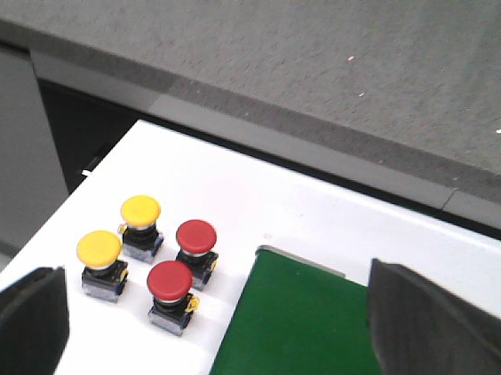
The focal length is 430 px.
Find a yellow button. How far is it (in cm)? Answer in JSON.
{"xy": [99, 247], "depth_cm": 37.8}
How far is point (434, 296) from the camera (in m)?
0.08
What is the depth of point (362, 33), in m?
0.62
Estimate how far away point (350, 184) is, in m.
0.56
